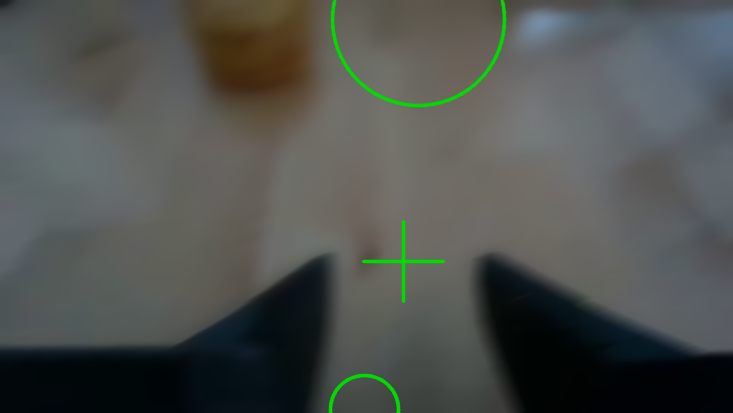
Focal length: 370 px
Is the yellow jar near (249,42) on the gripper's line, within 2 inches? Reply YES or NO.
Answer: NO
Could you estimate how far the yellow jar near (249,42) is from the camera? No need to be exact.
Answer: around 7 inches
